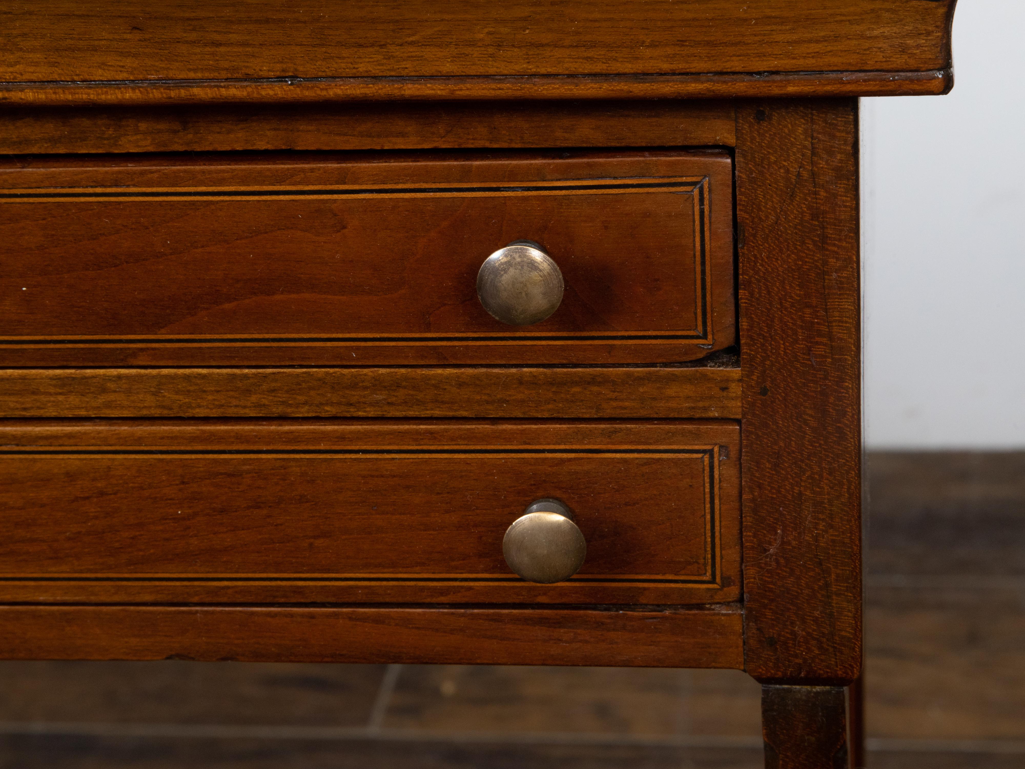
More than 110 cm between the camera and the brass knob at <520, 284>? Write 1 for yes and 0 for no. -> 0
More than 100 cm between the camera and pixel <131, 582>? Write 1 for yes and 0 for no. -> 0
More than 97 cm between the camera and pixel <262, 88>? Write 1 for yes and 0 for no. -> 0
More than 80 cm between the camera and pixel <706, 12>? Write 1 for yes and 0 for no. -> 0
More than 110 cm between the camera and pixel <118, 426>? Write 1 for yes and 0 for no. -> 0
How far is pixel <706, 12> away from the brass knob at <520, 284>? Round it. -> Somewhere around 10 cm.
